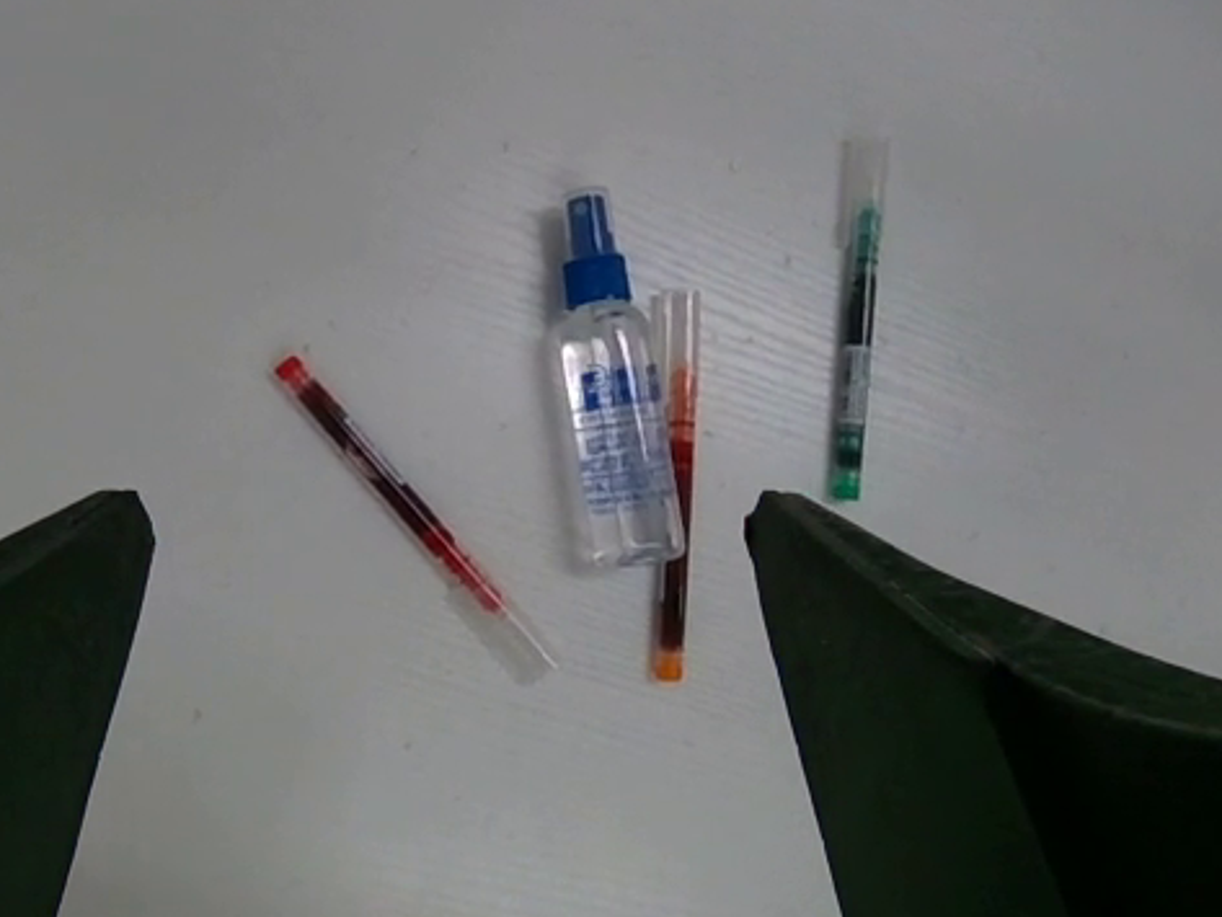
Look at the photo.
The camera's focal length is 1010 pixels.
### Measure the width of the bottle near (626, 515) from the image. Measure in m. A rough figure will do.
0.03 metres

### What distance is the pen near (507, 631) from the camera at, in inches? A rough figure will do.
14 inches

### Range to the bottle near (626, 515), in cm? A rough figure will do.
34 centimetres

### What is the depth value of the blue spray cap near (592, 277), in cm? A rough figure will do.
35 centimetres

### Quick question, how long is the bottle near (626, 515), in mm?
130 millimetres

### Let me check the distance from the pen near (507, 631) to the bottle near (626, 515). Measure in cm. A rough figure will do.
6 centimetres

